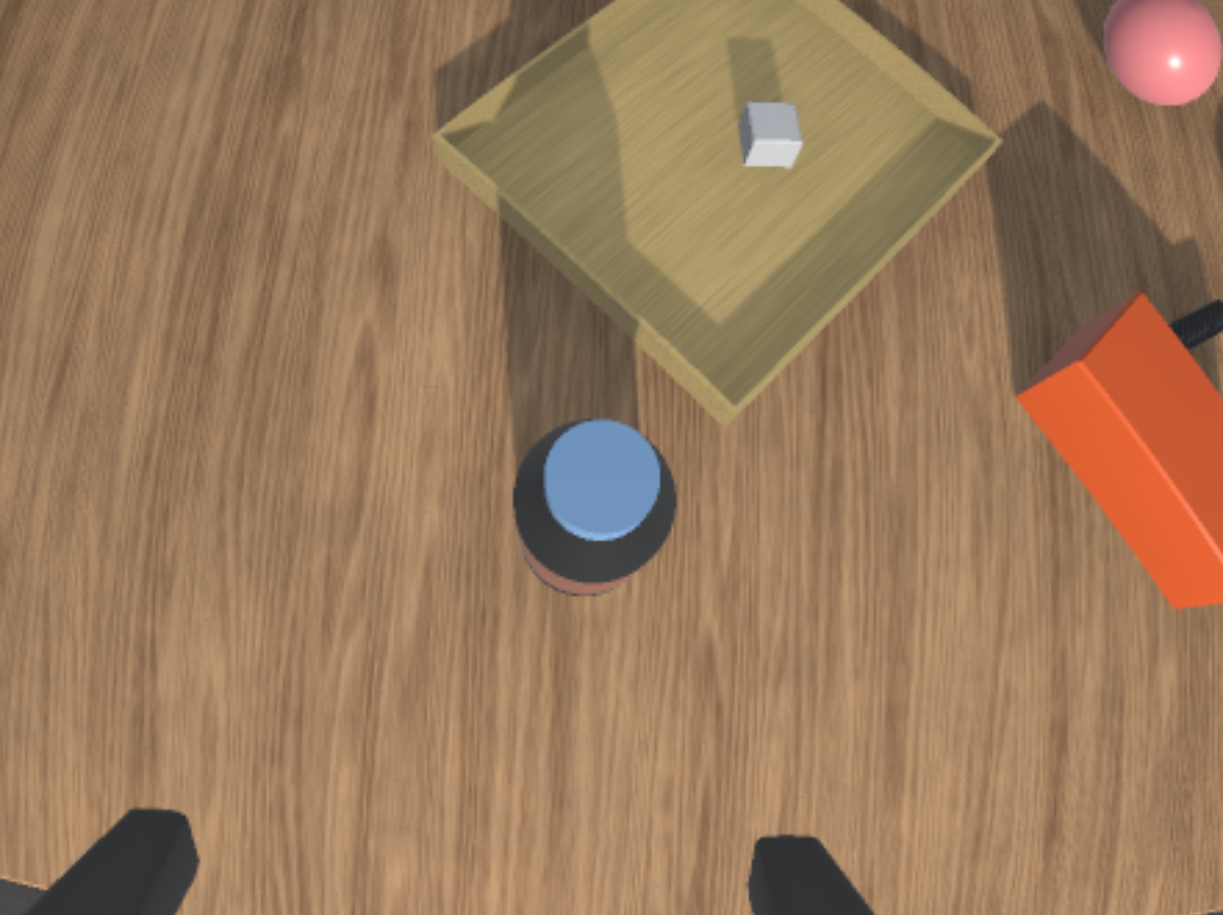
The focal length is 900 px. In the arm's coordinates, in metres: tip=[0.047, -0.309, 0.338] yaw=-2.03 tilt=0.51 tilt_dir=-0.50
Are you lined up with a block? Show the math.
Block: at (1163, 456)
Going straight down, the gripper lands at: (520, 712)
Offset right in the image ≈ 0.246 m
Offset up in the image ≈ 0.094 m
Image right, in the arm's axes = (cos(yaw), sin(yaw)) = (cos(-2.03), sin(-2.03)) = (-0.443, -0.896)
Image up, in the arm's axes = (-sin(yaw), cos(yaw)) = (0.896, -0.443)
Move = offset right × image right + offset up × image up = 0.246 × (-0.443, -0.896) + 0.094 × (0.896, -0.443) = (-0.025, -0.262) m
Goal = tip + move = (0.047, -0.309) + (-0.025, -0.262) = (0.022, -0.571) m
Distance to move = √((-0.025)² + (-0.262)²) = 0.263 m
Lined up (within 0.02 m)? 0.263 ≥ 0.02, so no
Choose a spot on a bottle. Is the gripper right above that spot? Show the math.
Bottle: at (592, 500)
Going straight down, the gripper lands at: (520, 712)
Offset right in the image ≈ 0.020 m
Offset up in the image ≈ 0.062 m
Image right, in the arm's axes = (cos(yaw), sin(yaw)) = (cos(-2.03), sin(-2.03)) = (-0.443, -0.896)
Image up, in the arm's axes = (-sin(yaw), cos(yaw)) = (0.896, -0.443)
Move = offset right × image right + offset up × image up = 0.020 × (-0.443, -0.896) + 0.062 × (0.896, -0.443) = (0.047, -0.045) m
Goal = tip + move = (0.047, -0.309) + (0.047, -0.045) = (0.094, -0.354) m
Distance to move = √(0.047² + (-0.045)²) = 0.065 m
Lined up (within 0.02 m)? 0.065 ≥ 0.02, so no
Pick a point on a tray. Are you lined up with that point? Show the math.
Tray: at (678, 173)
Going straight down, the gripper lands at: (520, 712)
Offset right in the image ≈ 0.060 m
Offset up in the image ≈ 0.222 m
Image right, in the arm's axes = (cos(yaw), sin(yaw)) = (cos(-2.03), sin(-2.03)) = (-0.443, -0.896)
Image up, in the arm's axes = (-sin(yaw), cos(yaw)) = (0.896, -0.443)
Move = offset right × image right + offset up × image up = 0.060 × (-0.443, -0.896) + 0.222 × (0.896, -0.443) = (0.172, -0.152) m
Goal = tip + move = (0.047, -0.309) + (0.172, -0.152) = (0.219, -0.461) m
Distance to move = √(0.172² + (-0.152)²) = 0.230 m
Lined up (within 0.02 m)? 0.230 ≥ 0.02, so no
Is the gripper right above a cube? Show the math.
Cube: at (769, 134)
Going straight down, the gripper lands at: (520, 712)
Offset right in the image ≈ 0.096 m
Offset up in the image ≈ 0.232 m
Image right, in the arm's axes = (cos(yaw), sin(yaw)) = (cos(-2.03), sin(-2.03)) = (-0.443, -0.896)
Image up, in the arm's axes = (-sin(yaw), cos(yaw)) = (0.896, -0.443)
Move = offset right × image right + offset up × image up = 0.096 × (-0.443, -0.896) + 0.232 × (0.896, -0.443) = (0.165, -0.189) m
Goal = tip + move = (0.047, -0.309) + (0.165, -0.189) = (0.212, -0.498) m
Distance to move = √(0.165² + (-0.189)²) = 0.251 m
Lined up (within 0.02 m)? 0.251 ≥ 0.02, so no
